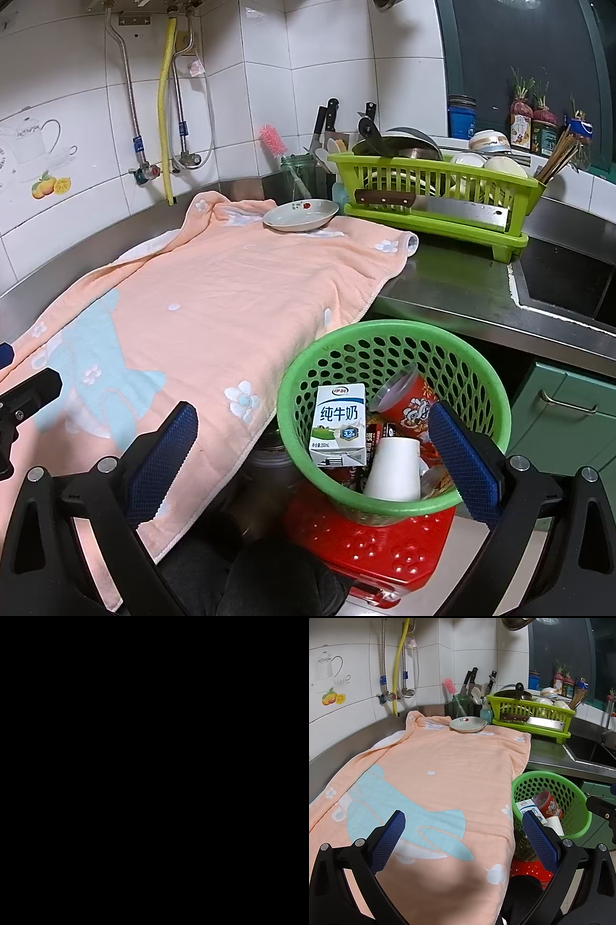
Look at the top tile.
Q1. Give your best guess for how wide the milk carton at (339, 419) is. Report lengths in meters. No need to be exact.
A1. Approximately 0.06 m

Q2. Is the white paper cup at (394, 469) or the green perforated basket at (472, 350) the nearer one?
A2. The white paper cup

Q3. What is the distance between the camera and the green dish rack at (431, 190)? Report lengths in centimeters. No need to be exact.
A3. Approximately 49 cm

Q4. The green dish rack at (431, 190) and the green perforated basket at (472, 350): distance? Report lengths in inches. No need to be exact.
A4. Approximately 13 in

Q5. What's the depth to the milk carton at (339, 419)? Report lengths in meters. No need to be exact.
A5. Approximately 0.34 m

